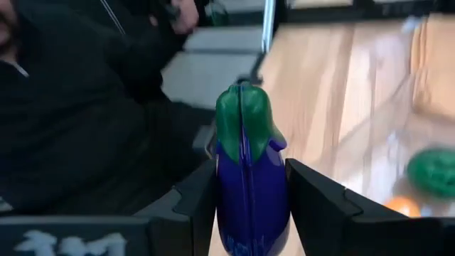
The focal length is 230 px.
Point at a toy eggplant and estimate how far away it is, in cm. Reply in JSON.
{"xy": [253, 212], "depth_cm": 8.3}
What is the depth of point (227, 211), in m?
0.087
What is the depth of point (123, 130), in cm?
63.2
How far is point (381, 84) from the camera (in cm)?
40.8
